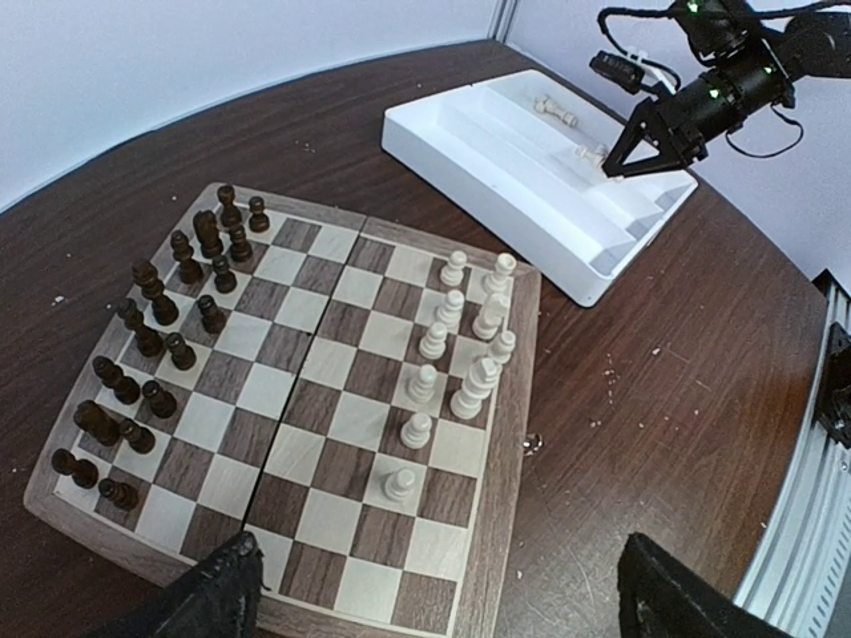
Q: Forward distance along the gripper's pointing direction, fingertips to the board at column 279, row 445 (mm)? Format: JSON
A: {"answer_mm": 124}
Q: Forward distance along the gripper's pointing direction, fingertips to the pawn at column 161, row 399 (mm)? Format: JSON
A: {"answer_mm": 118}
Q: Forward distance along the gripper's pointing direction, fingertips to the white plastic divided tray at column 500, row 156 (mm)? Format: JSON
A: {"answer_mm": 410}
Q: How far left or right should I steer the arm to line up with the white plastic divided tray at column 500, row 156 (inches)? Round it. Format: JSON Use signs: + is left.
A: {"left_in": -2}
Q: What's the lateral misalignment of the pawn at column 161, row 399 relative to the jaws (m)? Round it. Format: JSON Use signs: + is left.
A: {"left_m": 0.16}
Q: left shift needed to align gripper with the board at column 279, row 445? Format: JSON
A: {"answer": true}
